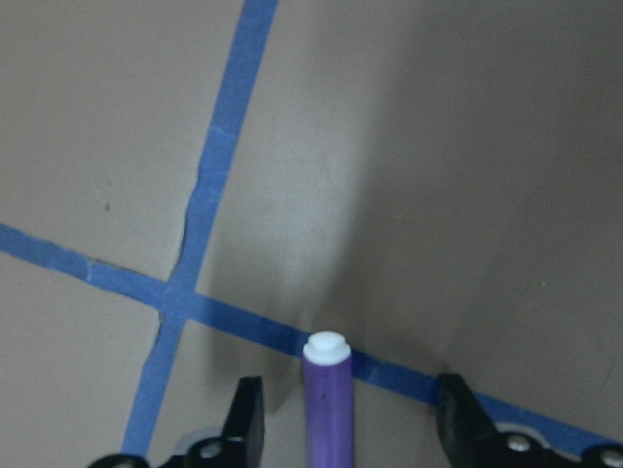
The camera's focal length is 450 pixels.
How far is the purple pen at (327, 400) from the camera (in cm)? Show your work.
True size ≈ 1.6 cm
Endpoints: (305, 401), (353, 399)
Apparent size = sqrt((353 - 305)^2 + (401 - 399)^2) = 48 px
Depth = focal length * true size / apparent size = 450 * 1.6 / 48 = 15.0 cm
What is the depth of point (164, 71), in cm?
14.0
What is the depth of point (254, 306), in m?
0.152
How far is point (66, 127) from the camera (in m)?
0.146
